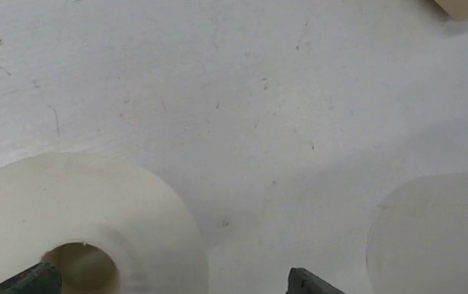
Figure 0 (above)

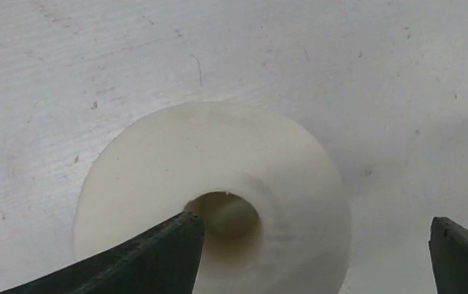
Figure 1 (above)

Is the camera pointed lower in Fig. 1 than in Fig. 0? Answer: Yes.
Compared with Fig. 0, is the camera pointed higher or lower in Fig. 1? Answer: Lower.
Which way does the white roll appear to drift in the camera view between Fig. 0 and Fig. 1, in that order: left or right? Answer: Right.
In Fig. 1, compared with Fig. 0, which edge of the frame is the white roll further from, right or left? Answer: Left.
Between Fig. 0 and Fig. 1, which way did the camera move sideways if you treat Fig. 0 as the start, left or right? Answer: Left.
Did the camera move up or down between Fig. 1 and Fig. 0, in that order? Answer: Up.
